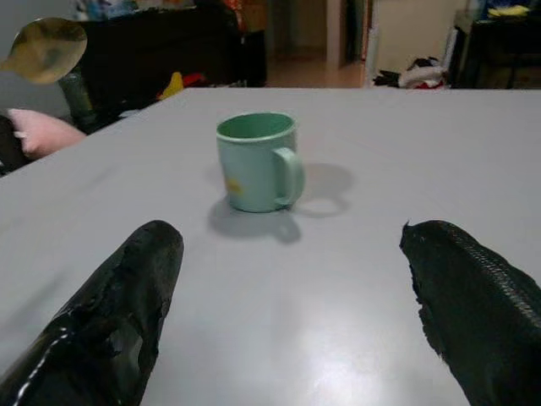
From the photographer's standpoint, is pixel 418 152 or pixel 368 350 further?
pixel 418 152

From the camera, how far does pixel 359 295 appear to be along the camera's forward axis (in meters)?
0.247

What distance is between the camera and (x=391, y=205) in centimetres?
33.8

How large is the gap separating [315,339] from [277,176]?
15.6cm

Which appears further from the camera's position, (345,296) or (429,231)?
(345,296)

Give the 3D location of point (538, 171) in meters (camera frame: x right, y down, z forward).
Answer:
(0.287, -0.033, 0.363)

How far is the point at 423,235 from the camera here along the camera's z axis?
9.2 centimetres

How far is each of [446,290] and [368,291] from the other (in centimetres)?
17.9

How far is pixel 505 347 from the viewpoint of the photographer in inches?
2.46

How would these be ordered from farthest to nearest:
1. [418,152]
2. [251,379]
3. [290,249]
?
[418,152]
[290,249]
[251,379]

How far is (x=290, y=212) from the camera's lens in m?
0.344

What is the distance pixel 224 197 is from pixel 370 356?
22.8cm

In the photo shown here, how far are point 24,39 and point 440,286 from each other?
0.884ft

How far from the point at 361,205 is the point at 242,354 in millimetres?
190

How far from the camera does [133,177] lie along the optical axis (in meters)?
0.448

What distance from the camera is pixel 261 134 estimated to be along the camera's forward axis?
37.6 centimetres

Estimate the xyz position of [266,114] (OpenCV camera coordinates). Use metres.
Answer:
(-0.002, -0.093, 0.367)

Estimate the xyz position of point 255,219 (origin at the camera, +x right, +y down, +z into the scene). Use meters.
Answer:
(-0.013, 0.017, 0.341)

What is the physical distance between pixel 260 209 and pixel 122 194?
0.180 metres

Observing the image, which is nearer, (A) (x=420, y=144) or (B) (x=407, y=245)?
(B) (x=407, y=245)

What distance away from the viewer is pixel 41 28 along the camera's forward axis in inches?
8.78

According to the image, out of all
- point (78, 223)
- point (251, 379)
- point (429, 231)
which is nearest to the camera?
point (429, 231)

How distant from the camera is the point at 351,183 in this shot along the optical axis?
0.382m
